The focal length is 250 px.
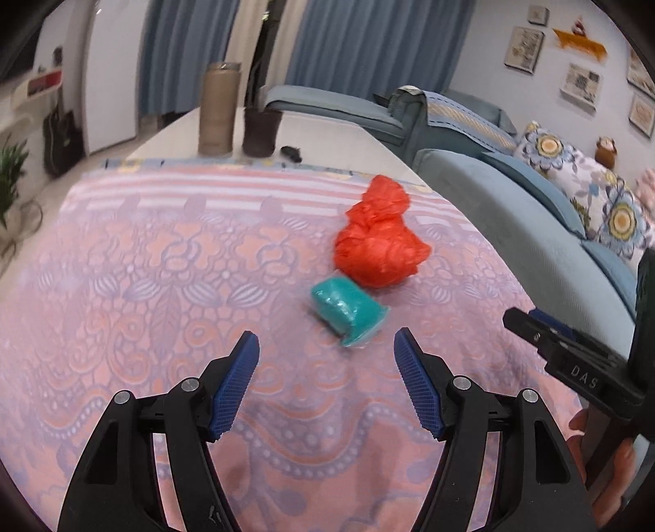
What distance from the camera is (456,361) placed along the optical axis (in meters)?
0.200

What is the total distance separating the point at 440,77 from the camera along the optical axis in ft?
5.610

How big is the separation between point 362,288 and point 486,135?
51.73 inches

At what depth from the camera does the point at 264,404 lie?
0.473 ft

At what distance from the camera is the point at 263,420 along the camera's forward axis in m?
0.136

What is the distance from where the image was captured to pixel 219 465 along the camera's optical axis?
0.348 ft

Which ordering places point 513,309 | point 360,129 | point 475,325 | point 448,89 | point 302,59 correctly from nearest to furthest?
point 513,309 → point 475,325 → point 360,129 → point 302,59 → point 448,89

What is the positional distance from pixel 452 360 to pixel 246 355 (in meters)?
0.187

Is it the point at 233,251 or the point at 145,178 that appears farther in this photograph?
the point at 145,178

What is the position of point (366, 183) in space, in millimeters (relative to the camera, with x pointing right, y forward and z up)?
(72, 438, 160)

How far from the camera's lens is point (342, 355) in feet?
0.609

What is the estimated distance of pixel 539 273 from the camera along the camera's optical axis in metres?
0.507

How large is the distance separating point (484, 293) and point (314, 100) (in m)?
1.223

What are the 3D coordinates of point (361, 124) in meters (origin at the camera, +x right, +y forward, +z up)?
(0.171, 1.079, 0.719)

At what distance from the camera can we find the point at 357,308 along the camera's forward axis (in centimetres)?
19.0

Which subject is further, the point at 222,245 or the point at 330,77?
the point at 330,77

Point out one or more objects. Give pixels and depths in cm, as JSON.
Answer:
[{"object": "crumpled red plastic bag", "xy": [379, 237], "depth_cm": 22.7}, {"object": "patterned cloth", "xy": [163, 265], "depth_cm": 20.1}, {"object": "dark cup", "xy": [260, 131], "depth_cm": 40.7}, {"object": "teal packet", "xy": [347, 307], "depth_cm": 18.8}, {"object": "tan cylinder", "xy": [216, 108], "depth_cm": 34.0}]

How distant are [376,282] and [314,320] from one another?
6.6 centimetres
